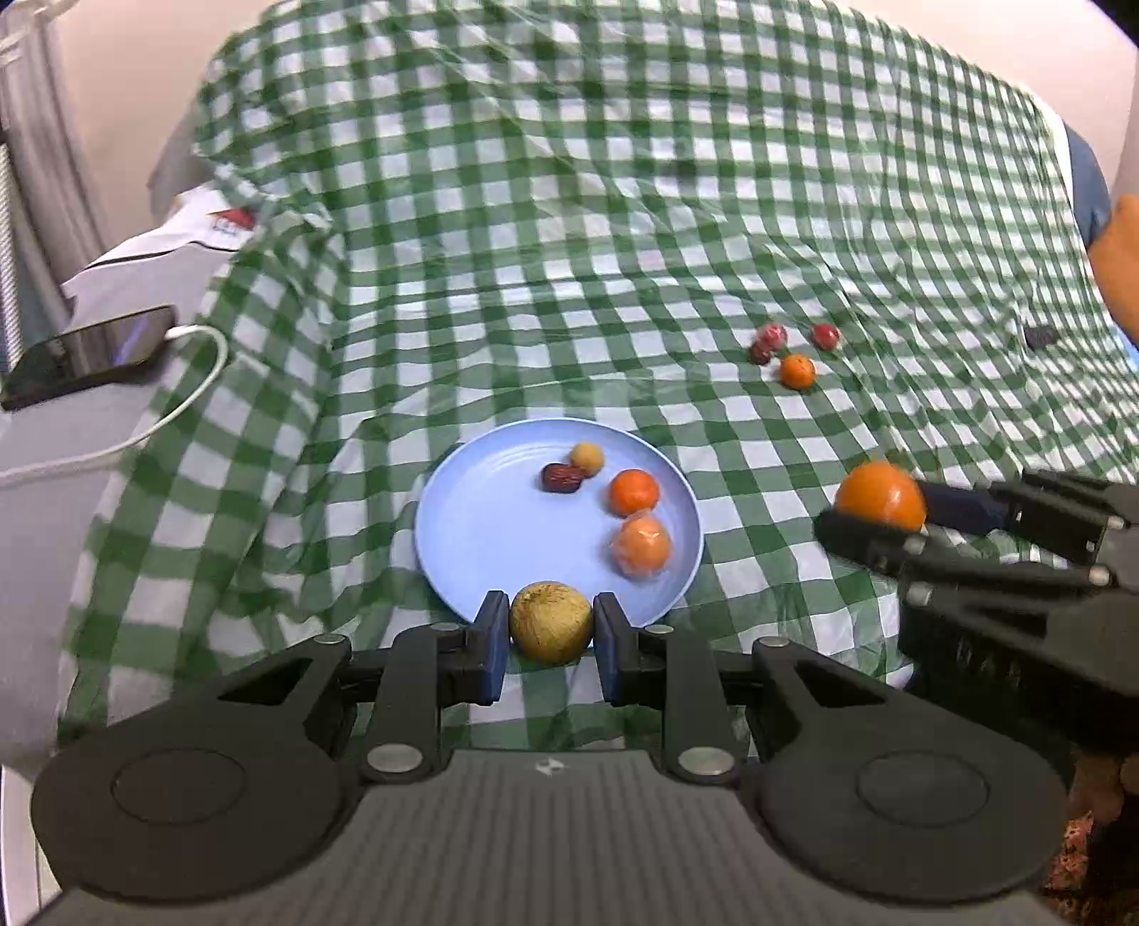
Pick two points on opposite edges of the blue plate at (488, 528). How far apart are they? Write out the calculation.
Real size ≈ 20.0 cm
Edge pixels: (416, 516), (699, 525)
Apparent size = √((699 − 416)² + (525 − 516)²) = 283 px
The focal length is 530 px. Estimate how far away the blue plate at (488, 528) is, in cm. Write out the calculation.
Depth = focal length × real size / apparent size = 530 × 20.0 / 283 = 37.5 cm
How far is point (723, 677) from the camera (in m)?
0.091
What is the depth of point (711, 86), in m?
0.570
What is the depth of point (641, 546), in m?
0.343
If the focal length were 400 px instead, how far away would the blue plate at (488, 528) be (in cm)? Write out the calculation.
Depth = focal length × real size / apparent size = 400 × 20.0 / 283 = 28.3 cm
